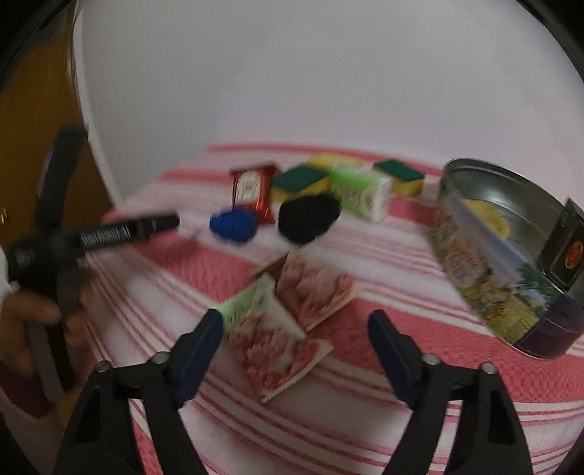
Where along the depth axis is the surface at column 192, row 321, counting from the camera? Somewhere near 16.9 cm.
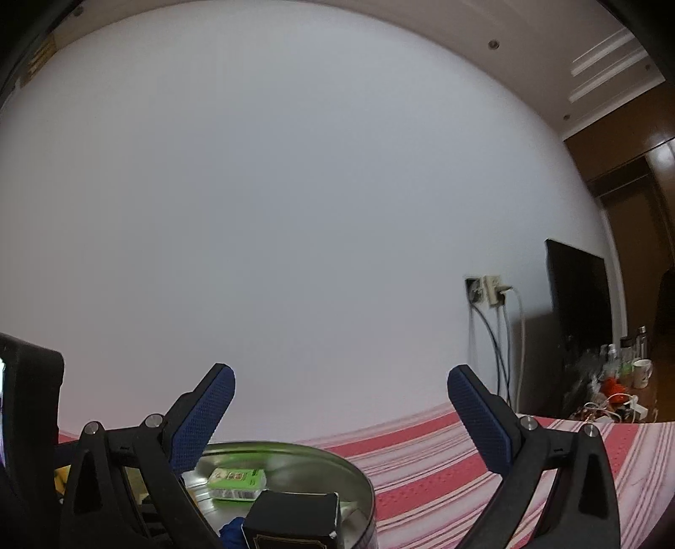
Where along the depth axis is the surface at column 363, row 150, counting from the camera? Somewhere near 60.0 cm.
